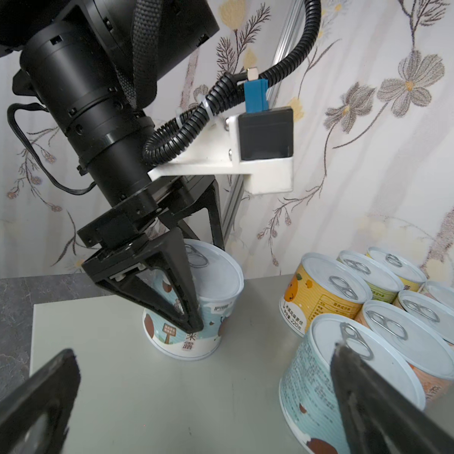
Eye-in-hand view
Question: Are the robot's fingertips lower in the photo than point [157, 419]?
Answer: No

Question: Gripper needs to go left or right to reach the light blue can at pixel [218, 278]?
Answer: Right

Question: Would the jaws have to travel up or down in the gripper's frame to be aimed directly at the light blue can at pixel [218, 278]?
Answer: Down

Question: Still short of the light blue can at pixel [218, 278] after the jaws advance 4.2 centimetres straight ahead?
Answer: Yes

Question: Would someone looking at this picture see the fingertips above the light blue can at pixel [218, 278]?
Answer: No

